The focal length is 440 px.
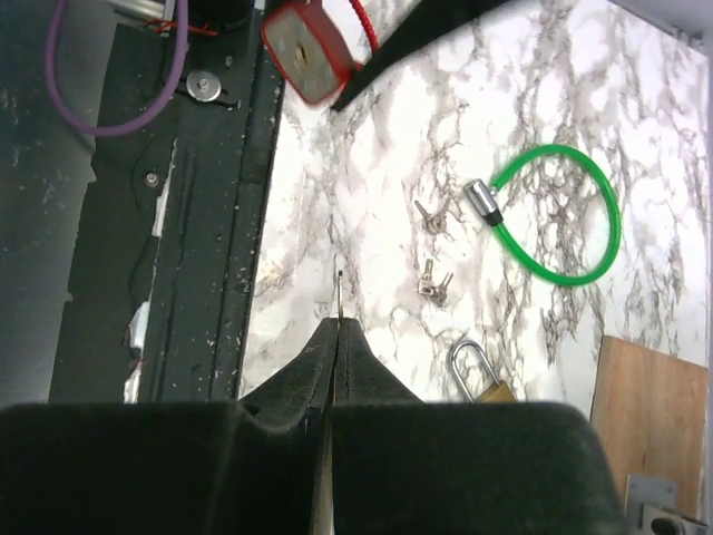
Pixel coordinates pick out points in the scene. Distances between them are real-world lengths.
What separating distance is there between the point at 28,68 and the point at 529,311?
56.1cm

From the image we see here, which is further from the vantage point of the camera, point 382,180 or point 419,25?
point 382,180

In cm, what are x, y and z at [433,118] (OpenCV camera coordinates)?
(8.7, -17.6, 50.9)

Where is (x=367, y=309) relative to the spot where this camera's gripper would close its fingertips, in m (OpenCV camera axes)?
(0.014, 0.021, 0.308)

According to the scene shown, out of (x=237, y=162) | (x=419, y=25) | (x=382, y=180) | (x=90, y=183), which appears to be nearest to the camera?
(x=419, y=25)

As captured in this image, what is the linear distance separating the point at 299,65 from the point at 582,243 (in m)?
0.538

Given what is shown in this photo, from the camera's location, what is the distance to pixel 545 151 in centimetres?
56.7

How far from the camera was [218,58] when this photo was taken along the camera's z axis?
413 millimetres

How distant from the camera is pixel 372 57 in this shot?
0.528ft

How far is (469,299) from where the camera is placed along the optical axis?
0.508 m

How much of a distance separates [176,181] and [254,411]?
0.368 meters

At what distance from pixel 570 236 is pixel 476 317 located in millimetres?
190

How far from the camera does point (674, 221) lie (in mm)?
671

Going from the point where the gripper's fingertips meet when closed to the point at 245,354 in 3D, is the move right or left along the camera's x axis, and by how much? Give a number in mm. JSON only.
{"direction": "left", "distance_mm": 99}

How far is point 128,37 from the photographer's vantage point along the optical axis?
38.5 centimetres

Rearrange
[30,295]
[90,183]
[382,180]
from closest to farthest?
[30,295], [90,183], [382,180]

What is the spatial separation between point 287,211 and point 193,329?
0.142 meters

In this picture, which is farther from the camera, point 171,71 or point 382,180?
point 382,180

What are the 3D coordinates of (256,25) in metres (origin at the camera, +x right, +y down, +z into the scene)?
(-0.103, -0.245, 0.434)

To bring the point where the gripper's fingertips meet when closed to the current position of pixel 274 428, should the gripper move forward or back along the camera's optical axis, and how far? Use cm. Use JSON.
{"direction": "back", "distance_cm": 10.7}

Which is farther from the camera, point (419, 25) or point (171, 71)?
point (171, 71)

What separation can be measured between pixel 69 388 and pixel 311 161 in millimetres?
293

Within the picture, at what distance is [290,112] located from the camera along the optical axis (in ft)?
1.446

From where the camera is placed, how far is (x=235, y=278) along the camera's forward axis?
415 mm

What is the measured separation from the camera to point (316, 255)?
44.0 cm

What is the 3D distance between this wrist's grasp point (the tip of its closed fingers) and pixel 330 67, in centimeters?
9.4

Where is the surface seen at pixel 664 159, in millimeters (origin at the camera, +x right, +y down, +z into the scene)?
(475, -171, 673)
